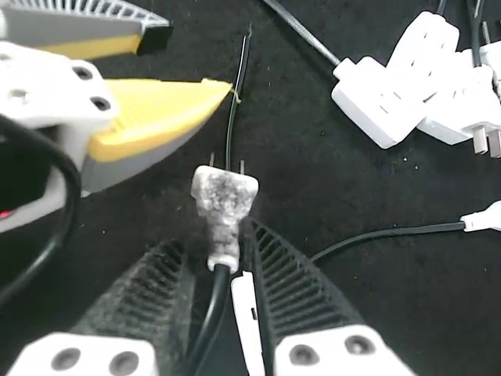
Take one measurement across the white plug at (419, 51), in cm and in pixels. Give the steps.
True span ≈ 3.1 cm
Endpoints: (398, 41), (444, 64)
Span in the image = √((444 - 398)² + (64 - 41)²) = 51 px
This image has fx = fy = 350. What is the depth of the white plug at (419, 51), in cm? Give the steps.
Depth = focal length · true span / span in the image = 350 · 3.1 / 51 = 21.3 cm
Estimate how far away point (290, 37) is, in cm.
22.3
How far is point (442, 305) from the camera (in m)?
0.211
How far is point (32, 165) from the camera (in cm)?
8.0
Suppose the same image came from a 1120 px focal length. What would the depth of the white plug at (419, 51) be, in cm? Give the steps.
Depth = focal length · true span / span in the image = 1120 · 3.1 / 51 = 68.1 cm
